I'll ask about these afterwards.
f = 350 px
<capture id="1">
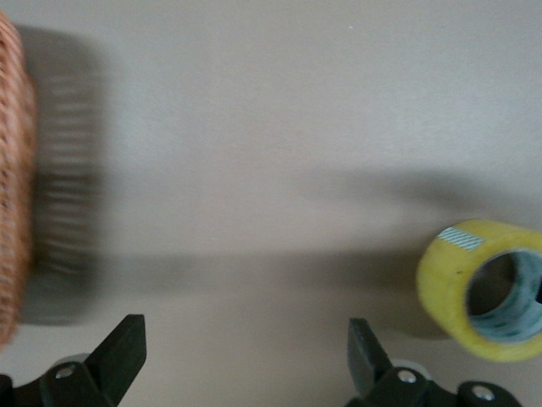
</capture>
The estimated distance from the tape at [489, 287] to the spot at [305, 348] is 180 mm.
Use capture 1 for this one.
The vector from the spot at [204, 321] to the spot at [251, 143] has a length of 163 mm.
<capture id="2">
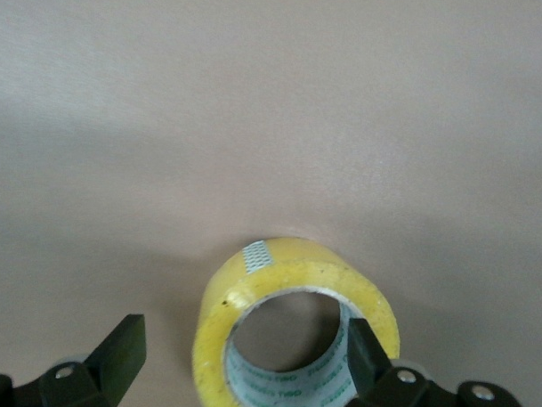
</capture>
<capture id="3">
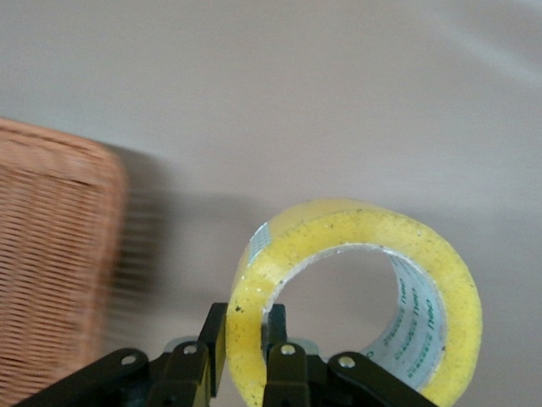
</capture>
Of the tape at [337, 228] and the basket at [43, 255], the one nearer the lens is the tape.
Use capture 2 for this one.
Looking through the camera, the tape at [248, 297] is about 170 mm away.
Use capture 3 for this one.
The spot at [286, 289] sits 327 mm from the camera.
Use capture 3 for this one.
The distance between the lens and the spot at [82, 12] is 305 mm.
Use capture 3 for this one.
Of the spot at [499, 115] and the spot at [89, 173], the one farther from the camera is the spot at [499, 115].
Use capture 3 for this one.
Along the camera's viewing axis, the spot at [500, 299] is 339 mm out.
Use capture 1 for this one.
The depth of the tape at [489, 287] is 319 mm.
